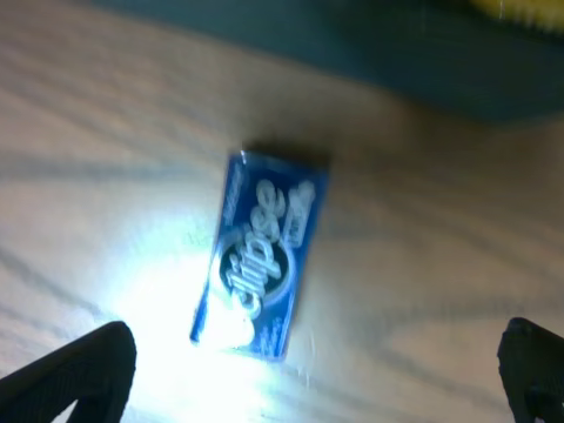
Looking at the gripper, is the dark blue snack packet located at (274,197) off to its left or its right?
left
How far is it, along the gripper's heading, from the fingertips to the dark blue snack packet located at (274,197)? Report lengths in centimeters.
5.9
